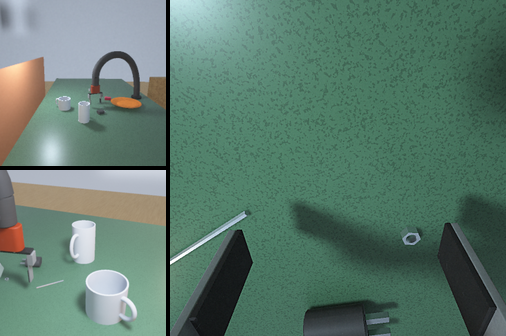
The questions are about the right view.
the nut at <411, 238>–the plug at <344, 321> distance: 76 mm
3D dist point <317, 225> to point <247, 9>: 104 mm
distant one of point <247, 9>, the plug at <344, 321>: the plug at <344, 321>
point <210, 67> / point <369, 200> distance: 93 mm
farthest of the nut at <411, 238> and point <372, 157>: the nut at <411, 238>
